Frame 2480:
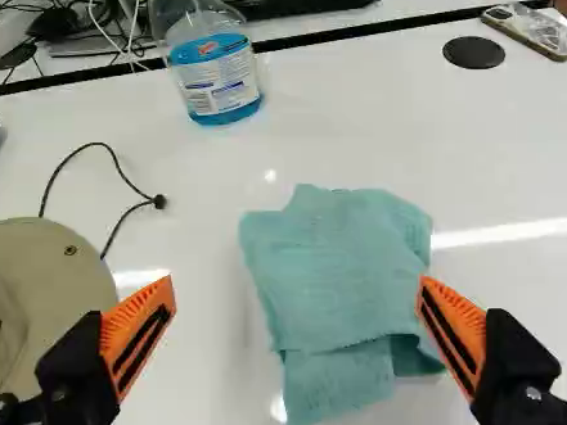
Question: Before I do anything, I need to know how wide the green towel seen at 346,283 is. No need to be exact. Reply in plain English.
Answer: The true width of the green towel seen at 346,283 is 130 mm.

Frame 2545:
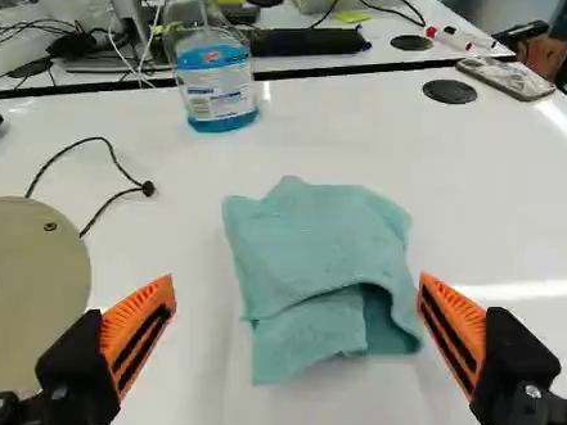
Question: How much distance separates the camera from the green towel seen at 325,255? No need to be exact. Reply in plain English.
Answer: From where the picture was taken, the green towel seen at 325,255 is about 221 mm away.

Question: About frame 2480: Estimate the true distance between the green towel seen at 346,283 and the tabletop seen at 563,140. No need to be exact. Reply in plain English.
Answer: The vector from the green towel seen at 346,283 to the tabletop seen at 563,140 has a length of 354 mm.

